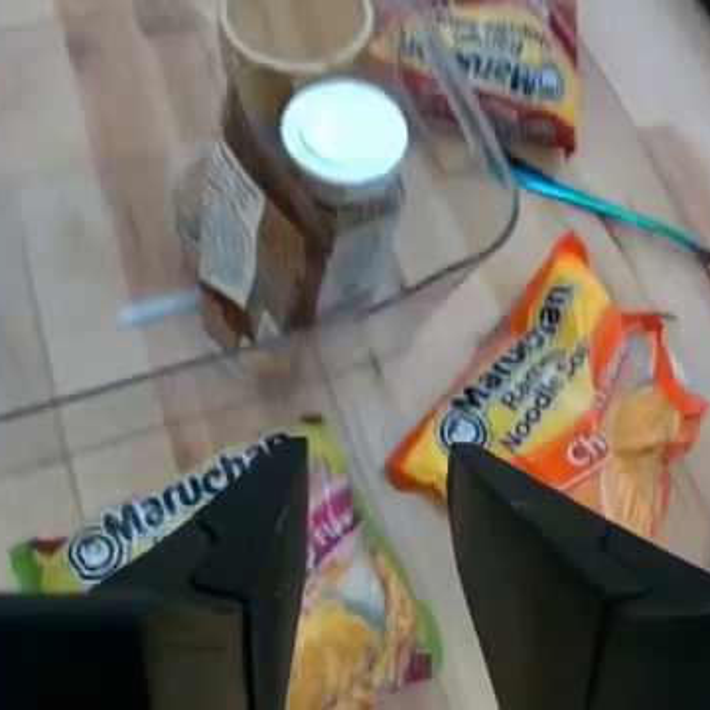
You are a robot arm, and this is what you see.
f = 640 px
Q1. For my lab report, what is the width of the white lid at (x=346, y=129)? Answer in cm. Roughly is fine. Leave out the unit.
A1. 4

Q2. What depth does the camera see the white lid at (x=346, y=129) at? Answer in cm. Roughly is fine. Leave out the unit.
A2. 23

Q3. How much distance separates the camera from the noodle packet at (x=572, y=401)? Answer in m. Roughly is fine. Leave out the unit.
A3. 0.27

